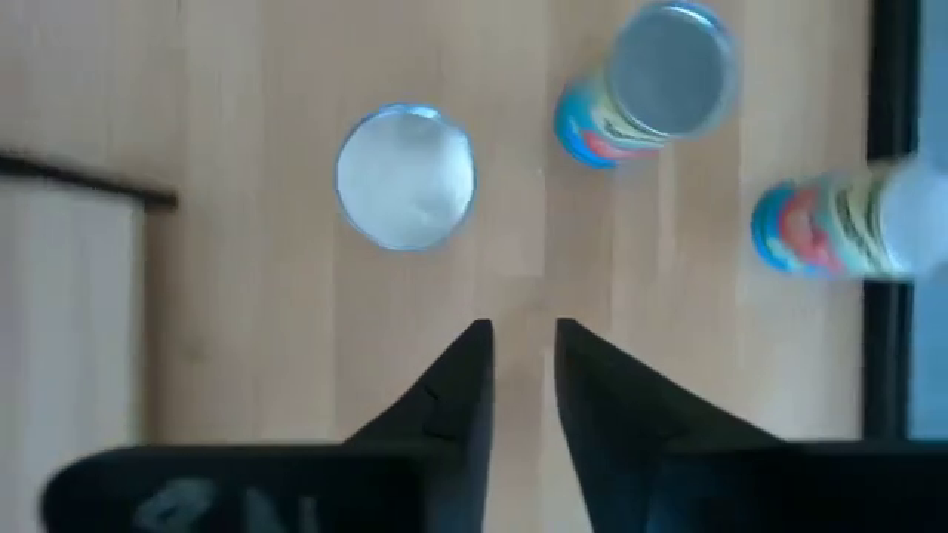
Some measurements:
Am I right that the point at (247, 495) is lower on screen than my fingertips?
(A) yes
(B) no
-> A
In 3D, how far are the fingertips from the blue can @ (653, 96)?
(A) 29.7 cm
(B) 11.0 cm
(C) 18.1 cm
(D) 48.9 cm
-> C
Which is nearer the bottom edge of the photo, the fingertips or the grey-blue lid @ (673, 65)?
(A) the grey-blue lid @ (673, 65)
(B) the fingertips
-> B
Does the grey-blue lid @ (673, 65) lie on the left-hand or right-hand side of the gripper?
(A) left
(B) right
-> B
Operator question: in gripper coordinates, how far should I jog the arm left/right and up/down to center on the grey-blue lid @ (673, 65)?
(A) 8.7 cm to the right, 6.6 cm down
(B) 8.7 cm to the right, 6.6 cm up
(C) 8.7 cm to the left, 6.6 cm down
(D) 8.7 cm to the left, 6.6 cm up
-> B
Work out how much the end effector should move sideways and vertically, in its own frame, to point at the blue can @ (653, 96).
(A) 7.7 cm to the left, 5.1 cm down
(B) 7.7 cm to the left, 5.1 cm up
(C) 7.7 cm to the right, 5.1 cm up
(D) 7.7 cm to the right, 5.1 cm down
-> C
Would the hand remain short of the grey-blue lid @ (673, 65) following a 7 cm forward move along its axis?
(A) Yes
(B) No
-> A
